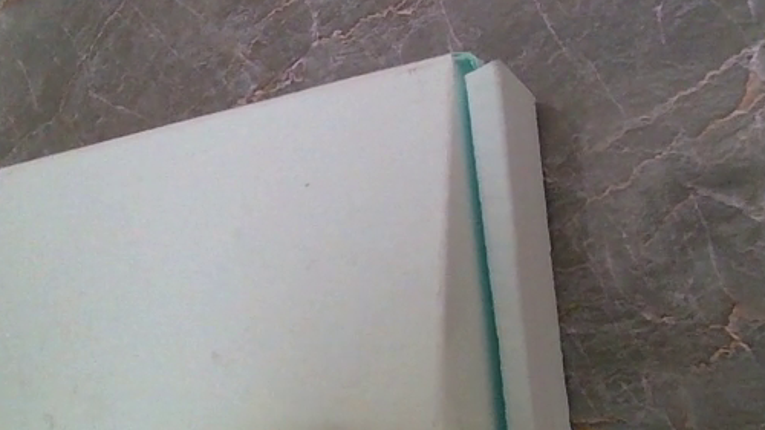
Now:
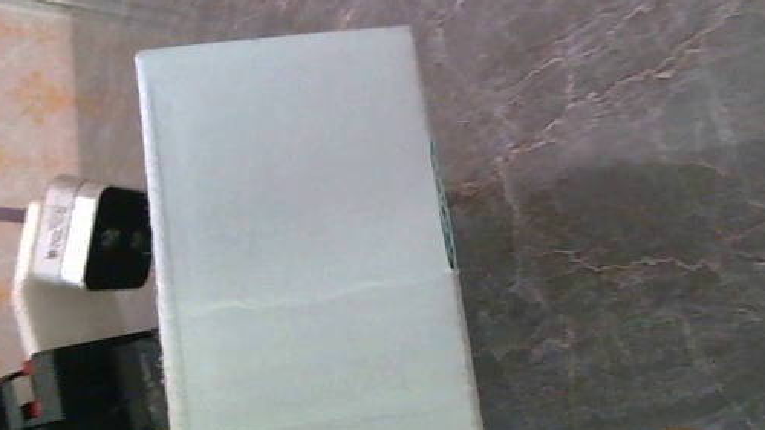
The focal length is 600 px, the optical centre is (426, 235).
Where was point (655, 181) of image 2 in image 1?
hidden
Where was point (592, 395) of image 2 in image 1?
hidden
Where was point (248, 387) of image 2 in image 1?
moved
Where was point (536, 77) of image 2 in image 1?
[279, 15]
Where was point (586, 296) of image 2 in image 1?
hidden
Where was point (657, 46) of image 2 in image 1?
out of view
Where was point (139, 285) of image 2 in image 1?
out of view
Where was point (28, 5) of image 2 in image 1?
out of view
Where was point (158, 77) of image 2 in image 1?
moved
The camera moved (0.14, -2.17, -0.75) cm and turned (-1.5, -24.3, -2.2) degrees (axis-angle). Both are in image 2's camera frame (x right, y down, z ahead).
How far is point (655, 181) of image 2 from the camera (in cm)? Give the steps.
Same point in image 1: hidden, so can't triangulate
Depth ≈ 15.9 cm
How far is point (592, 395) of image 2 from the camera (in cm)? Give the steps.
Same point in image 1: hidden, so can't triangulate
Depth ≈ 17.5 cm
